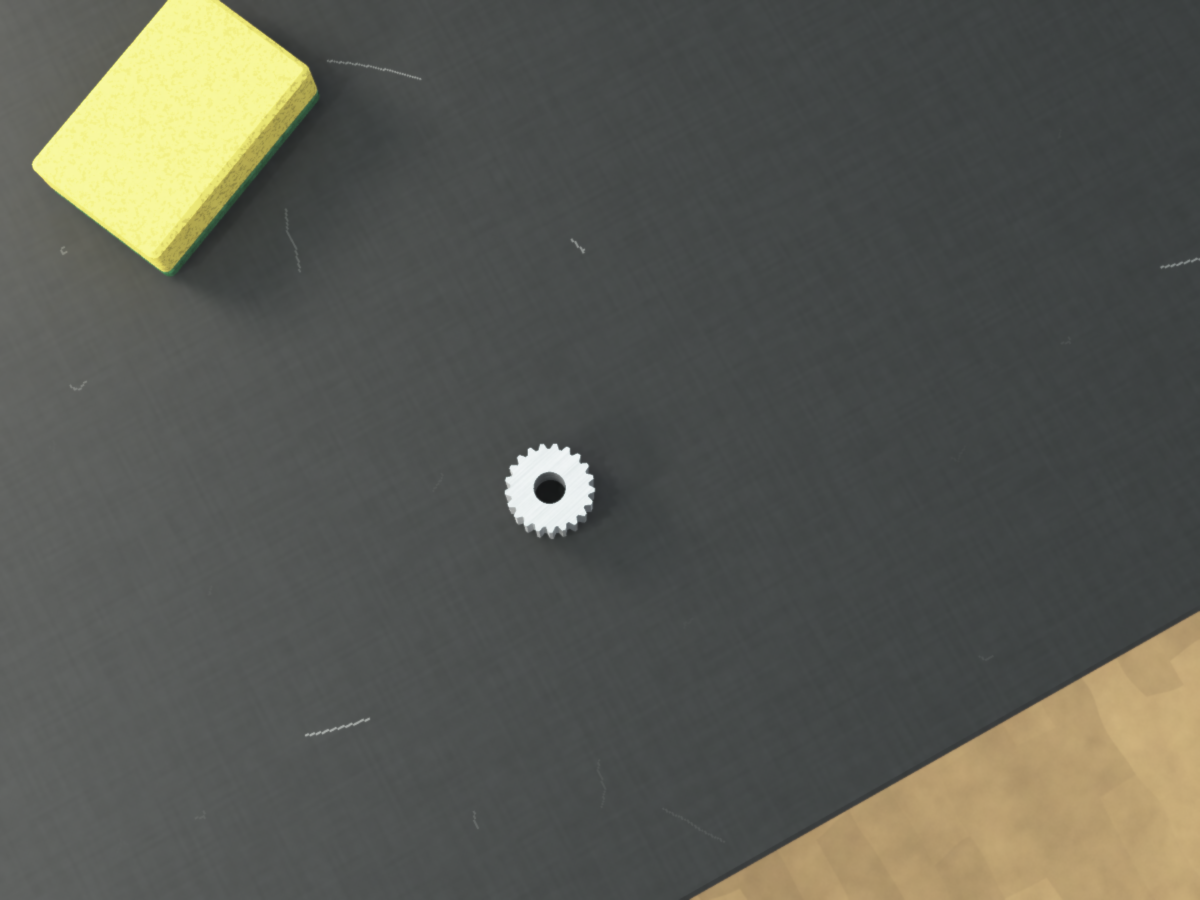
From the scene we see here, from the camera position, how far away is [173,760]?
65.2 cm

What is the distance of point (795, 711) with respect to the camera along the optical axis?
0.655 meters

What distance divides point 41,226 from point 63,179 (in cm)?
3.4

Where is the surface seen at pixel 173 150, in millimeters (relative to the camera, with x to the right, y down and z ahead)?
(-150, -105, 657)

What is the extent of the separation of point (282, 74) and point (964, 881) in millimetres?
1110

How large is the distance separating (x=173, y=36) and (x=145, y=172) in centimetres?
5.1

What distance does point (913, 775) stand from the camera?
157.8cm

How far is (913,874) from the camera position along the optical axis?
1.565 m

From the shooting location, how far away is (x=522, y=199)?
2.246 feet

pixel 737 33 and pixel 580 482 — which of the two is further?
pixel 737 33

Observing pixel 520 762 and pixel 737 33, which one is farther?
pixel 737 33

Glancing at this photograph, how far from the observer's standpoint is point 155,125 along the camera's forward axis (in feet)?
2.161

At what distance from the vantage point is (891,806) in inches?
61.97

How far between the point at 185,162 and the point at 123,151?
0.073ft

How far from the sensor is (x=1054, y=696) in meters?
1.589

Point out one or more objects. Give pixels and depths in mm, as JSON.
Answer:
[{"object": "gear", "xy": [541, 472], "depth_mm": 648}]

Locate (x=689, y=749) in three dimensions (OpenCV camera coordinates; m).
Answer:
(0.031, 0.104, 0.653)
